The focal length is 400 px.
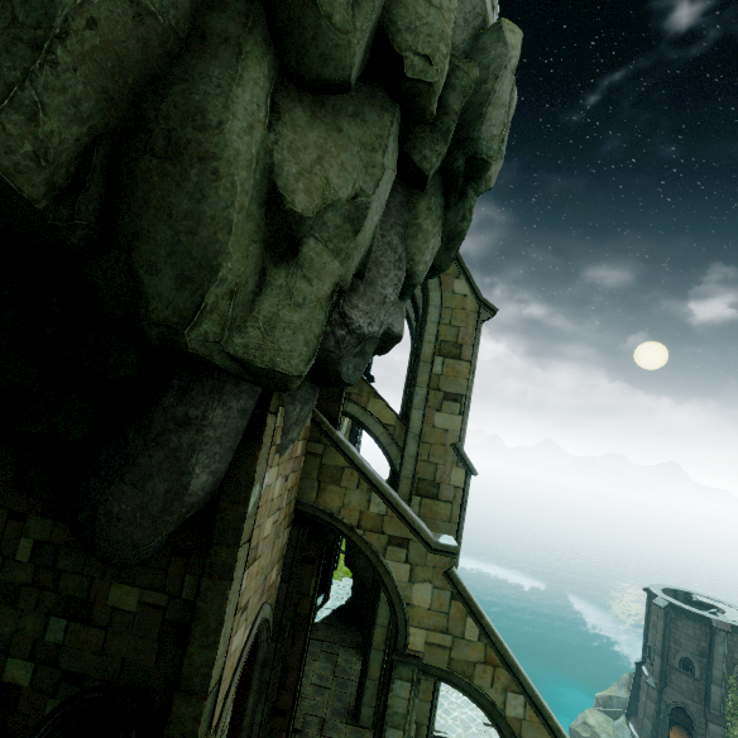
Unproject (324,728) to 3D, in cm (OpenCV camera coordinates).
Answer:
(-152, 1207, 1362)

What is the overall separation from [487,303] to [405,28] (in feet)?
34.7

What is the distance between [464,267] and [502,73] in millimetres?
7654

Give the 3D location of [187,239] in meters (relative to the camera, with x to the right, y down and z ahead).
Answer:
(-2.56, -1.83, 5.66)

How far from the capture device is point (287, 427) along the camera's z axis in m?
8.50

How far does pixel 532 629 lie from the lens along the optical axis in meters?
76.6

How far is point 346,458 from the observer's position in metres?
11.2

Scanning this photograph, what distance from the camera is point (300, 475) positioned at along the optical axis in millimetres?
11179

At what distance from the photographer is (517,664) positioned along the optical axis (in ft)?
33.9

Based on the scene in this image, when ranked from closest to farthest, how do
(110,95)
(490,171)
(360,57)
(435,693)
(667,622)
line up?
(110,95), (360,57), (490,171), (435,693), (667,622)

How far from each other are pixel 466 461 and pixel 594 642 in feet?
283

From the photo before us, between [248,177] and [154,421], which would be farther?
[154,421]

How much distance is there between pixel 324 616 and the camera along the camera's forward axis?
69.3 ft

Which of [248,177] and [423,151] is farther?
[423,151]

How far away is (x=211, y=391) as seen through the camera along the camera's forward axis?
6.53 meters

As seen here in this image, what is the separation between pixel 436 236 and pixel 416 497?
966cm

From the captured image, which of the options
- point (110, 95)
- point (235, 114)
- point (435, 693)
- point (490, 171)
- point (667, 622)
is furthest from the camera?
point (667, 622)

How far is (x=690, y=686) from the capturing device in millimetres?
27463

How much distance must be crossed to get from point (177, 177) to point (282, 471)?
6.13 metres

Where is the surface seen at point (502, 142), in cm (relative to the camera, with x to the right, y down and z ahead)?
(327, -559, 997)

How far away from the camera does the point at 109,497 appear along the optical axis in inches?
256

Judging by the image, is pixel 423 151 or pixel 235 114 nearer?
pixel 235 114

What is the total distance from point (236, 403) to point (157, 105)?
446 cm
